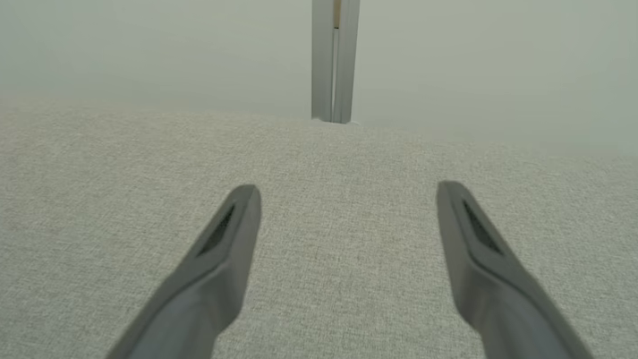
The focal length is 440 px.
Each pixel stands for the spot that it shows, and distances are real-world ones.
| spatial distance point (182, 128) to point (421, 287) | 299 mm. |
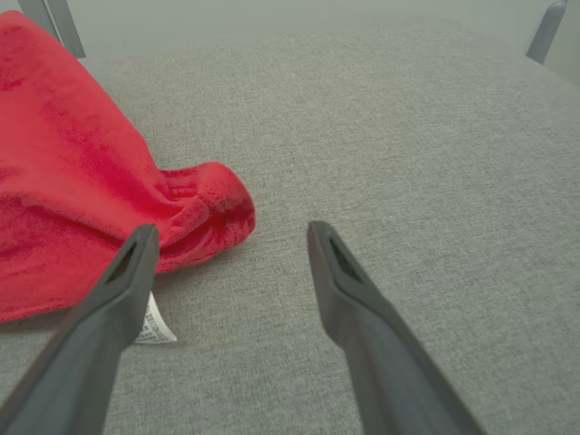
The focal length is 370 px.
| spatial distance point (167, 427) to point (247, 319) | 54 mm. |
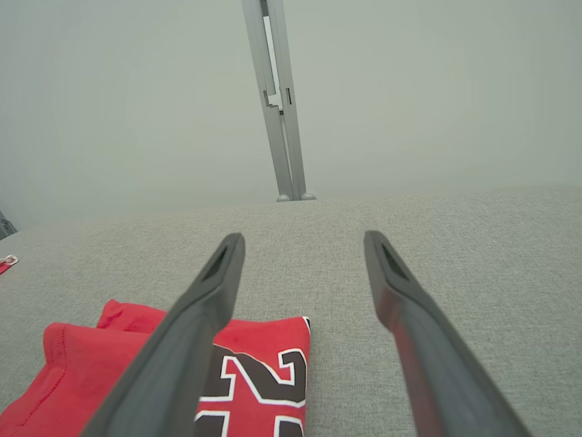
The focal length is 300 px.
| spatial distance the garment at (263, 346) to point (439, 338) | 169 mm. |
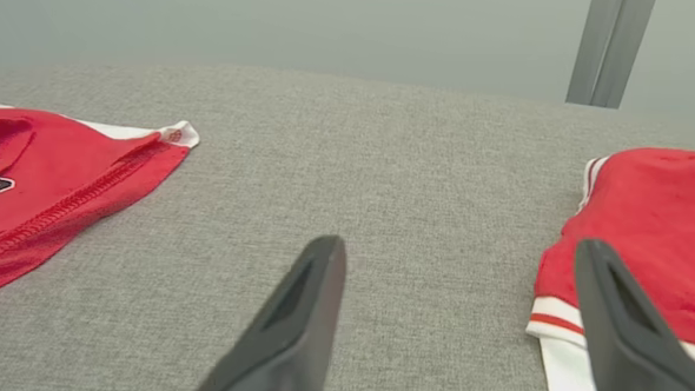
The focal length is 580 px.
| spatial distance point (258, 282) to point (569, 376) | 131 mm. |
